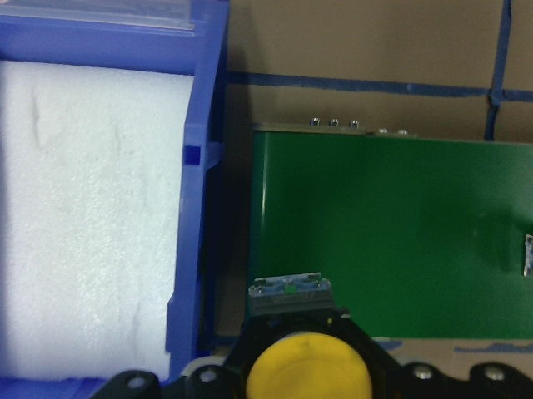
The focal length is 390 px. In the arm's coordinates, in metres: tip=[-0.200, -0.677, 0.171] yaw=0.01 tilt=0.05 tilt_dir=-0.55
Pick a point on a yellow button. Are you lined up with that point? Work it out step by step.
Yellow button: at (308, 365)
Where the gripper would land: (279, 259)
Error right in the picture ≈ -0.001 m
Error up in the picture ≈ 0.013 m, after correcting for the viewing angle (in raw pixels, the point is below the landing spot)
Picture right, in the arm's axes = (cos(yaw), sin(yaw)) = (cos(0.01), sin(0.01)) = (1.000, 0.010)
Picture up, in the arm's axes = (-sin(yaw), cos(yaw)) = (-0.010, 1.000)
Move = error right × picture right + error up × picture up = -0.001 × (1.000, 0.010) + 0.013 × (-0.010, 1.000) = (-0.001, 0.013) m
New position = tip + move = (-0.200, -0.677) + (-0.001, 0.013) = (-0.201, -0.664) m
Length of the move = √((-0.001)² + 0.013²) = 0.013 m
Lined up (within 0.02 m)? 0.013 < 0.02, so yes
